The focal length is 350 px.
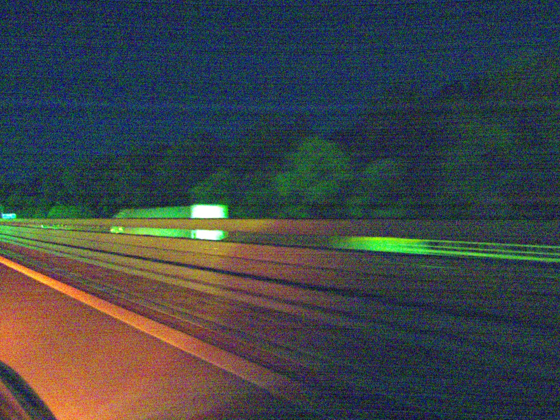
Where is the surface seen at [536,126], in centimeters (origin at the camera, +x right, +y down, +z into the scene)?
(2518, -799, 3326)

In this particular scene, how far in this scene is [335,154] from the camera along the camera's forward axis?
37.6 meters

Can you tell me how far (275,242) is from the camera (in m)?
4.00

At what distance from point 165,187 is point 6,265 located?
70.6 metres

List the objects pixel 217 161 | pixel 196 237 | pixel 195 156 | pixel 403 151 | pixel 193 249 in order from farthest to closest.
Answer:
pixel 217 161, pixel 195 156, pixel 403 151, pixel 193 249, pixel 196 237

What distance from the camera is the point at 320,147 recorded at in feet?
123

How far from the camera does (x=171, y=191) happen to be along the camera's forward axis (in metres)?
69.0

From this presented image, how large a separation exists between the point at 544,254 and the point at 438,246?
0.95 meters

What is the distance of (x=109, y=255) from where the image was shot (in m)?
10.0

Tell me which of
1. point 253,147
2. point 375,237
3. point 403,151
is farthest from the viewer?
point 253,147

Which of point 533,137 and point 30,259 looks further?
point 533,137

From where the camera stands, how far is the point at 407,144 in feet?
144

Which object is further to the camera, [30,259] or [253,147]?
[253,147]

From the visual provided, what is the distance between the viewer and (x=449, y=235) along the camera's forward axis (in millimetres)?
2653

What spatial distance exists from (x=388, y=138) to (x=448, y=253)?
41.0m

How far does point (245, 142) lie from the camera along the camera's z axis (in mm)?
55588

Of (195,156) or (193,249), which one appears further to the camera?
(195,156)

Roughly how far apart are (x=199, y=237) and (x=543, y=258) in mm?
4091

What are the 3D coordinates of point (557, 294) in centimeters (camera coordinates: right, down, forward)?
(174, 51, 213)

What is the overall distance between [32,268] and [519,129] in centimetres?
3393

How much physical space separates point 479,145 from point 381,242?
2877 cm

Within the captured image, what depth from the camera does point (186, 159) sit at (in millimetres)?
66102

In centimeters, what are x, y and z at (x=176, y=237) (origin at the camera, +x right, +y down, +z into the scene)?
(-160, 41, 548)
